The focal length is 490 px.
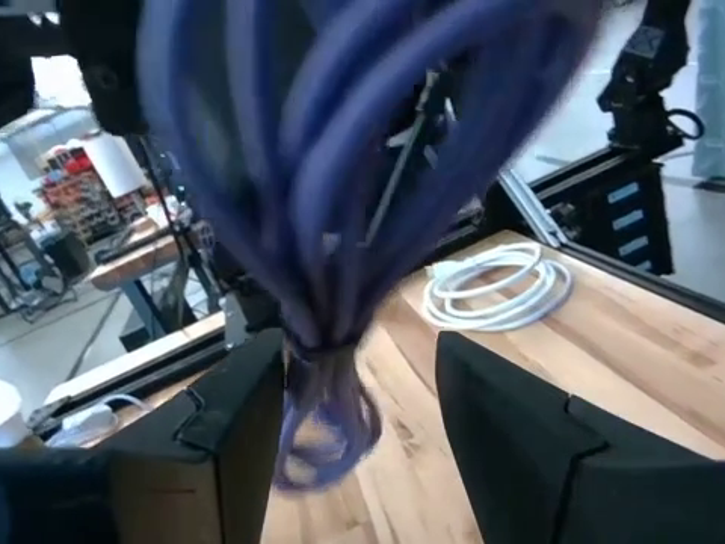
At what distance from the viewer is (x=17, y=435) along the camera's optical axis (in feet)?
1.687

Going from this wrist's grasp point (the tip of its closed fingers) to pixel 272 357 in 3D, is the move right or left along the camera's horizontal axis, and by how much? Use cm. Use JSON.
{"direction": "left", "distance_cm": 1.7}

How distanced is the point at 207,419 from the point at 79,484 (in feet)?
0.106

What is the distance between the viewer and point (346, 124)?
6.7 cm

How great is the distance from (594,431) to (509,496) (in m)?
0.019

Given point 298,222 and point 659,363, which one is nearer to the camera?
point 298,222

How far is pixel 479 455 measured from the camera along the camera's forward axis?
0.283 feet

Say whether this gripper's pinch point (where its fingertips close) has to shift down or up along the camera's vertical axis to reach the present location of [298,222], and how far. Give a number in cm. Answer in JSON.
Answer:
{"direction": "up", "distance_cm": 2.7}

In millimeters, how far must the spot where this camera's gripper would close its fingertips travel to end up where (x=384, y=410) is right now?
386

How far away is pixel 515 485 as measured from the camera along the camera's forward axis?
0.075 metres

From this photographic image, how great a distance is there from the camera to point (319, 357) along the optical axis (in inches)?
3.35

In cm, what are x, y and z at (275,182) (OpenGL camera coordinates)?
(-1.3, 1.3, -7.0)

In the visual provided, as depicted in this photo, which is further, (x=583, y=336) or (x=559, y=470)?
(x=583, y=336)

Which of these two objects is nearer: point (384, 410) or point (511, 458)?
point (511, 458)

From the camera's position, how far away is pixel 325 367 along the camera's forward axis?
87 mm

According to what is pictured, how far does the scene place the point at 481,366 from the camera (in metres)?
0.088

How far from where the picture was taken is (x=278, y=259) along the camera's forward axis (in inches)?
2.77

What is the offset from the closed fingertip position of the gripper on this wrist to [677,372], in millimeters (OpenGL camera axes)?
(242, -58, -287)

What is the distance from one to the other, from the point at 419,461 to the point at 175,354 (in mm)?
474

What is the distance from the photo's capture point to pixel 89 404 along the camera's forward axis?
697 mm

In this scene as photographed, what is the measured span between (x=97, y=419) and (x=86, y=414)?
15mm

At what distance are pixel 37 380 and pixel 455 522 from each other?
13.741ft

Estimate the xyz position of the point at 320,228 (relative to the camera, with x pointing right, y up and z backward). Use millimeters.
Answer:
(-6, 6, -70)

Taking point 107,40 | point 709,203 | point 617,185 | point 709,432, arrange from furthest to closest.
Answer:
point 709,203 → point 617,185 → point 709,432 → point 107,40

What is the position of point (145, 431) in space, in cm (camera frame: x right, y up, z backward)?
(-2.8, -2.1, -6.1)

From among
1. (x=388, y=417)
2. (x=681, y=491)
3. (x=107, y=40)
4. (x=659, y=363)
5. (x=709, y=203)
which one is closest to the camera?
(x=681, y=491)

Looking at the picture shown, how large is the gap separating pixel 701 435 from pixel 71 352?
4444 millimetres
